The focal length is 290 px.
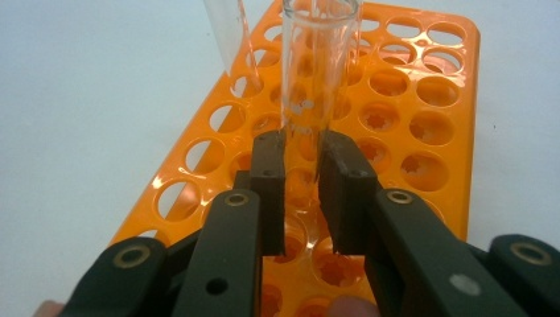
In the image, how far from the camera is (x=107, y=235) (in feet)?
0.54

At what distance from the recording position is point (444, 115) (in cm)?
12.9

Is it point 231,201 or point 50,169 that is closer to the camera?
point 231,201

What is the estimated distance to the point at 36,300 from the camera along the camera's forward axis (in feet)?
0.48

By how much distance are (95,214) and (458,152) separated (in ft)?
0.64

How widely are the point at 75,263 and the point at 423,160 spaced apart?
18.5cm

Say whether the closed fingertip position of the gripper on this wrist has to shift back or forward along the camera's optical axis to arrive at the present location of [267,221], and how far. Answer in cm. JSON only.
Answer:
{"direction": "back", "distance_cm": 3.4}

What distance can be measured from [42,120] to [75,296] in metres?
0.22

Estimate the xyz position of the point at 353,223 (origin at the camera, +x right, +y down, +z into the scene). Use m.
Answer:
(0.020, 0.018, 0.078)

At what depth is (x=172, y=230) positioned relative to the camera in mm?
110

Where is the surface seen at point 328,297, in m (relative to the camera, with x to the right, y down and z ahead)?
(0.016, 0.047, 0.096)

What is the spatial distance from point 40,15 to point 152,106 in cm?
20.1

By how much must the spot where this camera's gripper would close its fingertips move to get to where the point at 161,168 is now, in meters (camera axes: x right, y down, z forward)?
(-0.061, -0.002, 0.015)

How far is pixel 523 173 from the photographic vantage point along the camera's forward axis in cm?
16.5

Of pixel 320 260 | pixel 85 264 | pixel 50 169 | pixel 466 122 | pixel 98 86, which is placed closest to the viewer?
pixel 320 260

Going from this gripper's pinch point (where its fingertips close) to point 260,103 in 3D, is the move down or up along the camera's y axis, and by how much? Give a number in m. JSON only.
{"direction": "up", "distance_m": 0.034}

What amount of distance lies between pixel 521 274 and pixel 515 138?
163 millimetres

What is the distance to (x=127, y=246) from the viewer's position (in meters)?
0.06

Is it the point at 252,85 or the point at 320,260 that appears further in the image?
the point at 252,85

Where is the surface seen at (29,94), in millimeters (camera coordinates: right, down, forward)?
(-203, -52, 231)

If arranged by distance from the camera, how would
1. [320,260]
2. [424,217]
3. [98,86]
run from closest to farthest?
[424,217] < [320,260] < [98,86]

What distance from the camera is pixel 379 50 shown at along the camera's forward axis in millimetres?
158

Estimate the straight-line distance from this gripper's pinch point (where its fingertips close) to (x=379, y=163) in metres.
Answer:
0.04

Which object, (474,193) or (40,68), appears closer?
(474,193)

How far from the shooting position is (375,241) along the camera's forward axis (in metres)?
0.07

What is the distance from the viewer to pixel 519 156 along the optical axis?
0.559 ft
